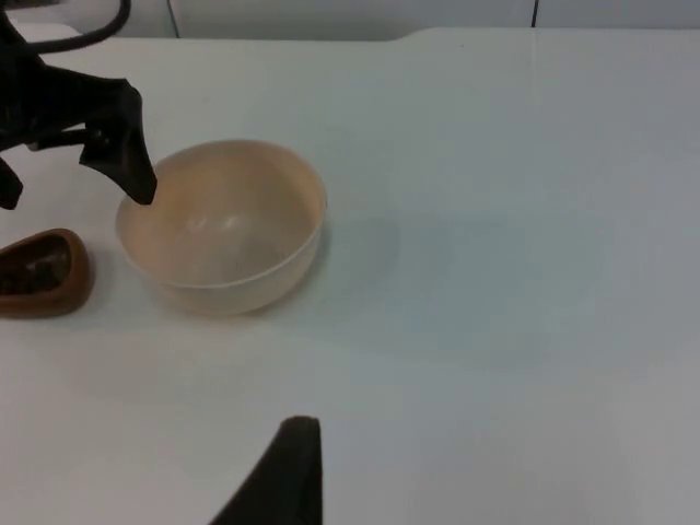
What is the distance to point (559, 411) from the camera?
42.2 centimetres

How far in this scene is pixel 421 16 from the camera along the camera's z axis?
72.1 centimetres

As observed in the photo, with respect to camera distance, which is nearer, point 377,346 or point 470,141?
point 377,346

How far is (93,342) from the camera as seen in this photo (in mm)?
481

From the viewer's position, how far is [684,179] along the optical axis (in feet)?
1.81

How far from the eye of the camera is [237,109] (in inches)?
25.72

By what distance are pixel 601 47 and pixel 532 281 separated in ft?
1.08

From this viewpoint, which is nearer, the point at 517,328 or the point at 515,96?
the point at 517,328

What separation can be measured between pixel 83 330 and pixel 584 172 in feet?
1.37

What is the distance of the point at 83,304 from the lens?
0.50m

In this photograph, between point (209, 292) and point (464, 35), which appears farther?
point (464, 35)

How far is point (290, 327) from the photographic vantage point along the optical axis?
477 mm

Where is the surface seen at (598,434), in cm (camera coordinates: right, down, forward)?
(15.3, 9.4, 41.0)

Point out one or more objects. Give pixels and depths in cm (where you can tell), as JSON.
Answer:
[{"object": "cup", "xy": [38, 275], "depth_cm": 51.3}, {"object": "bowl", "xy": [231, 279]}]

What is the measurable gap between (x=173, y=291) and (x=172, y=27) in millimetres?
444

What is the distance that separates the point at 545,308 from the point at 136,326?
29.5 cm

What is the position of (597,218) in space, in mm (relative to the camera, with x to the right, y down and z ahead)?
(196, -50, 528)

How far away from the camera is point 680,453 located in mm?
399
